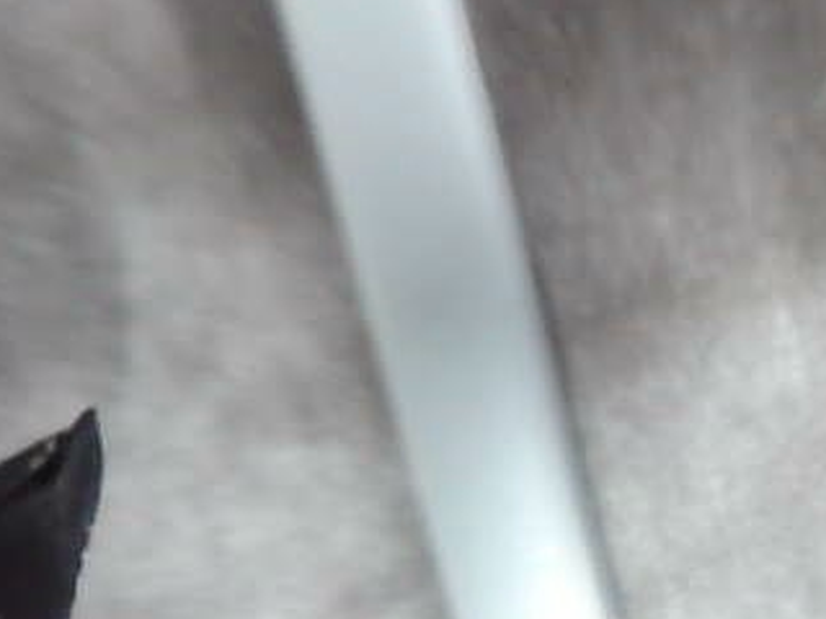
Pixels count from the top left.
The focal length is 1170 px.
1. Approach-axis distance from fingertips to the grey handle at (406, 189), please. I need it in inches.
0.5 inches
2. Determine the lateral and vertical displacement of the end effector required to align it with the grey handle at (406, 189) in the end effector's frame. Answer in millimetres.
Left 11 millimetres, then up 28 millimetres
